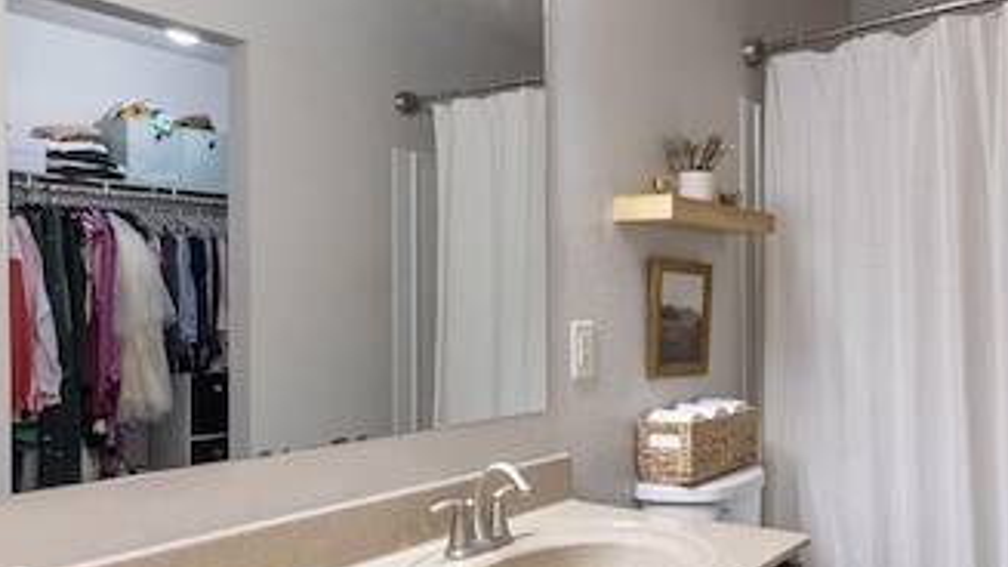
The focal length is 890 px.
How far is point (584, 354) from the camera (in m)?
1.916
